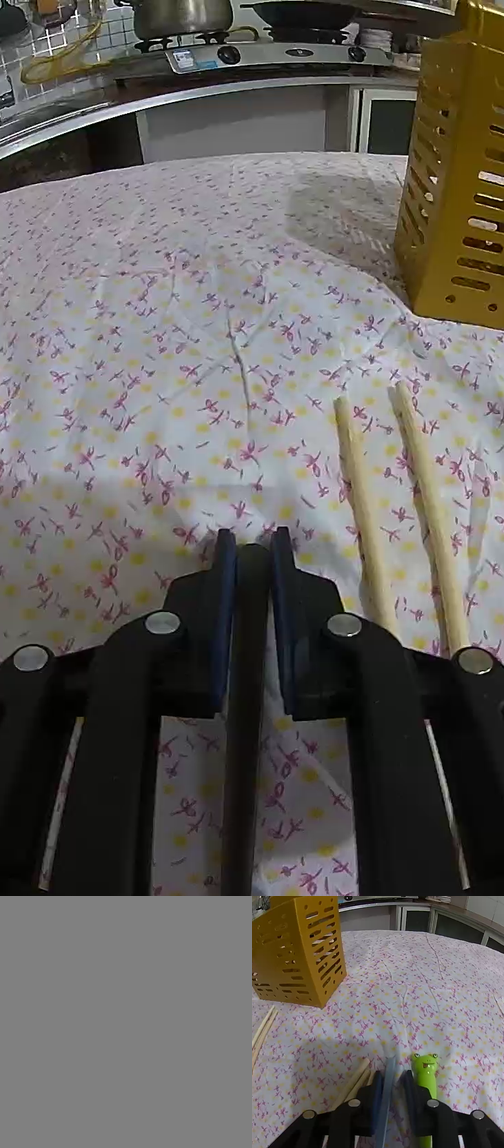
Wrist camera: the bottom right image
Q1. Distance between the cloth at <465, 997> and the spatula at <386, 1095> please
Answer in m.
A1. Straight line: 0.161 m.

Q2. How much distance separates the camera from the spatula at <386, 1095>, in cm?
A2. I'd say 10.8 cm.

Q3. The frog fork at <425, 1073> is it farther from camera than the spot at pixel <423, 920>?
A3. No

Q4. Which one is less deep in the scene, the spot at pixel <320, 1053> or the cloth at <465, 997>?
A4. Pretty sure it's the spot at pixel <320, 1053>.

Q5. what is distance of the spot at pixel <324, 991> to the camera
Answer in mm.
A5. Approximately 173 mm.

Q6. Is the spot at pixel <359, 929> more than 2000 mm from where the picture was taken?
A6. No

